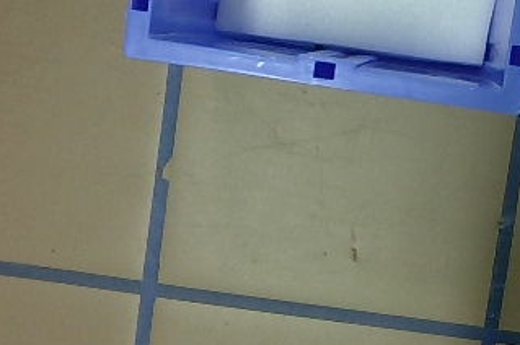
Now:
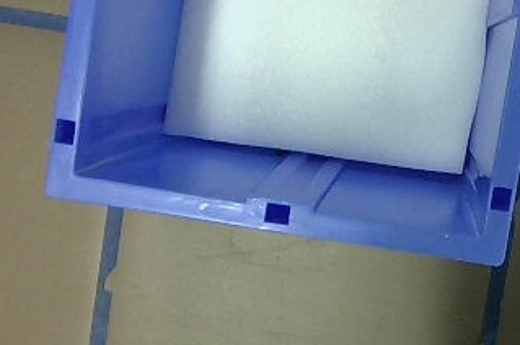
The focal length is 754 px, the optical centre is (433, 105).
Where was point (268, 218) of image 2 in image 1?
[316, 74]
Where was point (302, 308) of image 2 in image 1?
[339, 193]
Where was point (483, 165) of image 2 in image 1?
[501, 38]
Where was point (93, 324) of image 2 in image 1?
[153, 209]
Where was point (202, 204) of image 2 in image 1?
[259, 62]
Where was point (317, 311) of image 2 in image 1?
[352, 196]
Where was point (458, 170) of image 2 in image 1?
[480, 58]
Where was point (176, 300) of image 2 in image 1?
[227, 187]
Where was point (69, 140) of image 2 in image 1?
[144, 8]
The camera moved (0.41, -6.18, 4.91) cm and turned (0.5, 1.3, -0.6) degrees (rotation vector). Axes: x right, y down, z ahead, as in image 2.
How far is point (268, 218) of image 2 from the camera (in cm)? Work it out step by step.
Same point in image 1: (316, 74)
Lens distortion: small
Corrected for the turn = (316, 74) rotated by (-0.5, -1.3, 0.6) degrees = (299, 79)
Parallax in y = 79 - 218 = -139 px
Pixels from centre = 79 - 105 = -26 px
Depth = (focal length · move down - pixels from centre · move ahead) / parallax = (754 · (-6.18) - (-26) · 4.91) / (-139) = (-4659.72 - (-127.66)) / (-139) = -4532.06 / (-139) = 32.6 cm
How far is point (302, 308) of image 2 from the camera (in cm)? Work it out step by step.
Same point in image 1: (339, 193)
Lens distortion: small
Corrected for the turn = (339, 193) rotated by (-0.5, -1.3, 0.6) degrees = (321, 199)
Parallax in y = 199 - 308 = -109 px
Pixels from centre = 199 - 105 = 94 px
Depth = (focal length · move down - pixels from centre · move ahead) / parallax = (754 · (-6.18) - 94 · 4.91) / (-109) = (-4659.72 - 461.54) / (-109) = -5121.26 / (-109) = 47.0 cm
